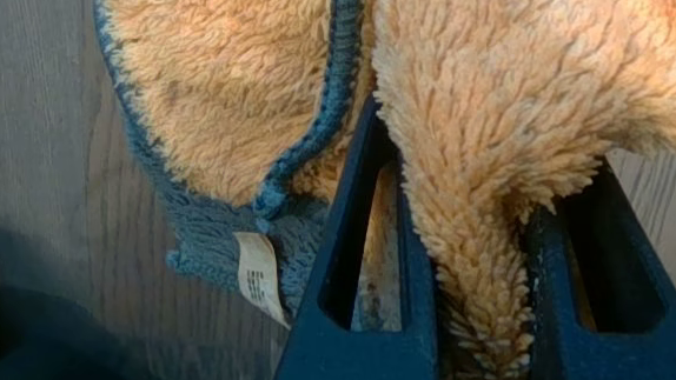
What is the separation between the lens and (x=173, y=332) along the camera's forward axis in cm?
55.4

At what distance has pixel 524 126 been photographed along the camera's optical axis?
89 millimetres

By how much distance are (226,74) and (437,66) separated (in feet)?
0.13

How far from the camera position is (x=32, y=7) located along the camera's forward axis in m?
0.48

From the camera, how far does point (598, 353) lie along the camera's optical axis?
0.260ft

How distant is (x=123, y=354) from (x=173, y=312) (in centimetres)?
5.5

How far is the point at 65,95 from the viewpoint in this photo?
49.9cm

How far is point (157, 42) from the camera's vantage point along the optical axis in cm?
12.1

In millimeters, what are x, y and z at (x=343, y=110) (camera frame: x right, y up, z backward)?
(1, 12, -112)

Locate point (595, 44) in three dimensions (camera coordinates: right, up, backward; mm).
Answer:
(30, 17, -85)

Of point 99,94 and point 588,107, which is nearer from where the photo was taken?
point 588,107

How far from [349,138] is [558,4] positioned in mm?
41

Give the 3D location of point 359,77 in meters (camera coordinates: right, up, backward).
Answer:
(0.003, 0.016, -0.110)

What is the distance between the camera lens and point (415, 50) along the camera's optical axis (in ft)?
0.31

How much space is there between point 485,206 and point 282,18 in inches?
1.69

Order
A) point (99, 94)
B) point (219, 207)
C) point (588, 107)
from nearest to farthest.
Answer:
point (588, 107)
point (219, 207)
point (99, 94)

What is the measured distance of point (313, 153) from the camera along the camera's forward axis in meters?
0.12

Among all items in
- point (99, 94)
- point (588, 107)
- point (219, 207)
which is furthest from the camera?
point (99, 94)

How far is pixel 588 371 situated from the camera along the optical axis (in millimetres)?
78

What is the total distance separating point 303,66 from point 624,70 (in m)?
0.05
